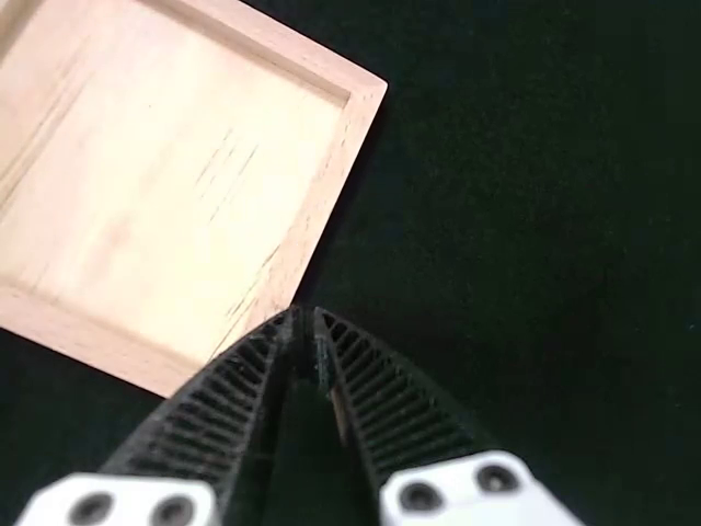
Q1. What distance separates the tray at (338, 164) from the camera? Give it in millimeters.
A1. 165 mm

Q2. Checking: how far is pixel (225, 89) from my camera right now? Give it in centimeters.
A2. 16.3 cm

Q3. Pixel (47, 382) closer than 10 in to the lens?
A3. Yes

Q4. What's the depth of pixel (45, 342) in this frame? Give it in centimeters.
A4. 13.8 cm

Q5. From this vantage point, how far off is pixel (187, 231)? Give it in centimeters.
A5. 15.3 cm

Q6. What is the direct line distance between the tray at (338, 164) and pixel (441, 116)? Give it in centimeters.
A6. 4.4 cm

